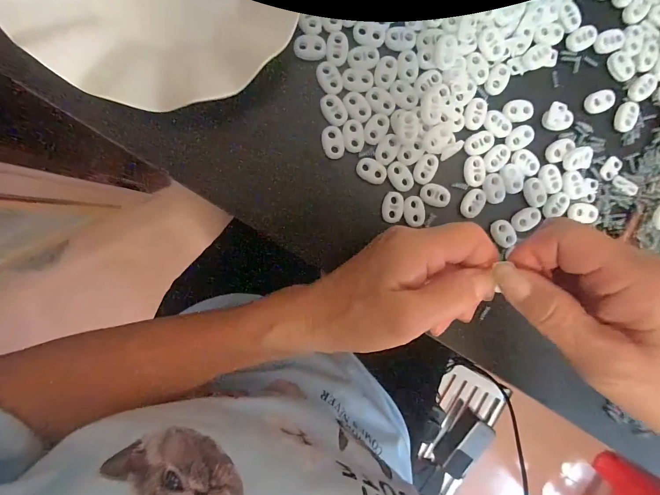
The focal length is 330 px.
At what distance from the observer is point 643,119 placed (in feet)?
0.856

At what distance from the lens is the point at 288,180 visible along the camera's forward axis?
0.796 ft

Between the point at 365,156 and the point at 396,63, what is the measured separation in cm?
6.9

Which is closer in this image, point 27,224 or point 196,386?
point 196,386

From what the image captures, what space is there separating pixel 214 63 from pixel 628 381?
28.5cm

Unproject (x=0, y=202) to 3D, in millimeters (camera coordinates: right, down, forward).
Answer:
(-697, -96, 697)

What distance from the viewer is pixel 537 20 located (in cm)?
23.8

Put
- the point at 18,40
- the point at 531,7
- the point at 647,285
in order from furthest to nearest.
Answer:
1. the point at 531,7
2. the point at 18,40
3. the point at 647,285

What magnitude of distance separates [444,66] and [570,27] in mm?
107

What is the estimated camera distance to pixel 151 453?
15.2cm

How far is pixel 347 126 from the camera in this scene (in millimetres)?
232

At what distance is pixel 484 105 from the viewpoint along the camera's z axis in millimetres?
242

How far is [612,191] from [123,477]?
14.21 inches

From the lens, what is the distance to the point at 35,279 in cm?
89.5

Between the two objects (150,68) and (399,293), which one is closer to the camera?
(399,293)

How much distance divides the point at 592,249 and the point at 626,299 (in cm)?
2.5

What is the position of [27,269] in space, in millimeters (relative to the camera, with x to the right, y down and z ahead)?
(-790, 58, 861)

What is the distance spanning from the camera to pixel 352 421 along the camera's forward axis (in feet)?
0.976

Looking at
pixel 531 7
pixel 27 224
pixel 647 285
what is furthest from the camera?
pixel 27 224

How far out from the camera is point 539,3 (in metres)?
0.239

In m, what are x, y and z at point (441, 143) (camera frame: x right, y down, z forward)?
(0.080, -0.075, 0.237)

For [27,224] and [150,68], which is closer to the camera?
[150,68]

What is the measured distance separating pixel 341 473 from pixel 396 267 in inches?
5.40
